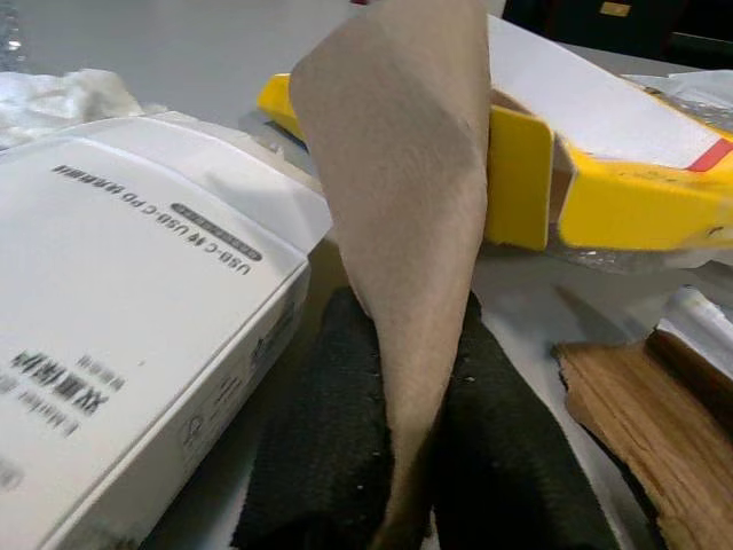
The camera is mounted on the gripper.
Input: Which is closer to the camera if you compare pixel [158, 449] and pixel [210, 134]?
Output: Pixel [158, 449].
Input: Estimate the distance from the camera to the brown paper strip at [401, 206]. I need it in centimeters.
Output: 7.7 centimeters.
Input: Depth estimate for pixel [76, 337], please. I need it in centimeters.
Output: 7.4 centimeters.
